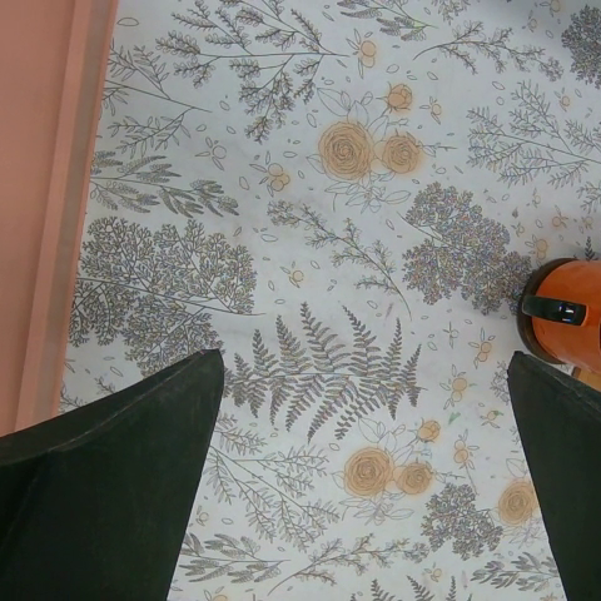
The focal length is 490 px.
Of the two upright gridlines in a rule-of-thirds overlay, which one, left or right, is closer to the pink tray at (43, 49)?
left

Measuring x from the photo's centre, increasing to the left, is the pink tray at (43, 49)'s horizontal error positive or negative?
positive

